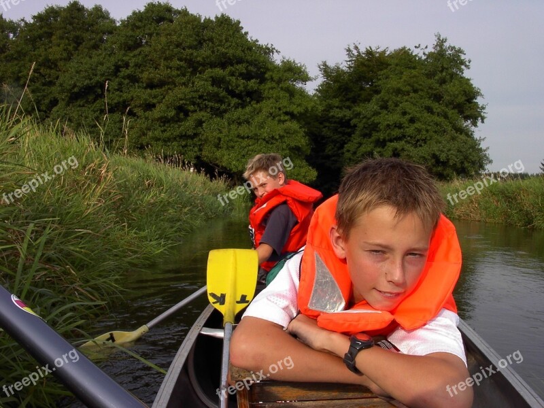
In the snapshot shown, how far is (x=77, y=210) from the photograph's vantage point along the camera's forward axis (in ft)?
13.0

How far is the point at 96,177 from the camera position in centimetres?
505

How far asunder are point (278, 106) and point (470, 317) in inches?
817

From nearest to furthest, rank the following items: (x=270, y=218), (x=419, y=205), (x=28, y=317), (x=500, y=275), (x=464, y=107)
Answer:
(x=28, y=317) < (x=419, y=205) < (x=270, y=218) < (x=500, y=275) < (x=464, y=107)

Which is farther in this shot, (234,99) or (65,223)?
(234,99)

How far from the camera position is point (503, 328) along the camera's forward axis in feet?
13.2

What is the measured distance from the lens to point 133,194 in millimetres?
6566

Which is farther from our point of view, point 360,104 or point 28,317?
point 360,104

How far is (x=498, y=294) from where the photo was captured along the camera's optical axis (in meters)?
5.14

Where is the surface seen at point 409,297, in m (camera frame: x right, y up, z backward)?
(0.43, -0.29, -1.55)

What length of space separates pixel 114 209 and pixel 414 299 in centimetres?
484

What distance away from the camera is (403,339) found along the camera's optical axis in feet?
5.19

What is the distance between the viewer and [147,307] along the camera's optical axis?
4.25m

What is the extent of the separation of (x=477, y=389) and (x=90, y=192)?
3.64 meters

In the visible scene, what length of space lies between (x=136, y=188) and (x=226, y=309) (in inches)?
188

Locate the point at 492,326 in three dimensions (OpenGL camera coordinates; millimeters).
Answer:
(1815, -1004, -4098)

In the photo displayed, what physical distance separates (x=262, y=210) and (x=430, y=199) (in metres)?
2.08

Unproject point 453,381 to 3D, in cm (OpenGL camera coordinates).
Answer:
(51, -50, -139)

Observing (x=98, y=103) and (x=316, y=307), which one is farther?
(x=98, y=103)

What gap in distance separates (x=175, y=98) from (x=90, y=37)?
7542mm

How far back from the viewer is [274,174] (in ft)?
12.5

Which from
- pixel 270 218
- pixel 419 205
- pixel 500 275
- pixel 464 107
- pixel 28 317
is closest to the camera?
pixel 28 317

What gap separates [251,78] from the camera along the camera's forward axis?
25.2 meters
